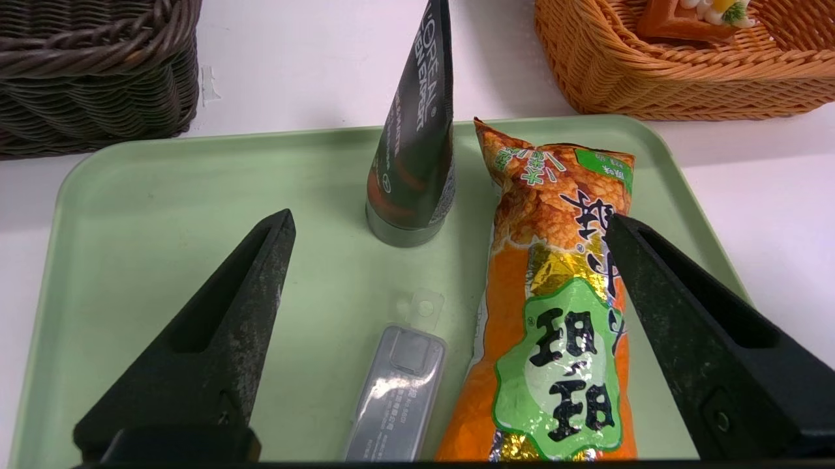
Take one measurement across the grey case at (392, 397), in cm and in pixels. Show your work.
Actual span: about 3.4 cm
Opposite edges: (362, 389), (432, 409)
Span in pixels = sqrt((432 - 362)^2 + (409 - 389)^2) = 73 px
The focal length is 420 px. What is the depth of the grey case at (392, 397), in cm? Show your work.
Depth = focal length * actual span / span in pixels = 420 * 3.4 / 73 = 19.6 cm
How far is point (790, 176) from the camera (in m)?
0.328
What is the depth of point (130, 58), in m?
0.163
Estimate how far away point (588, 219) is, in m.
0.201
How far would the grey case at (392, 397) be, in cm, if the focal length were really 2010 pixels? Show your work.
Depth = focal length * actual span / span in pixels = 2010 * 3.4 / 73 = 93.6 cm
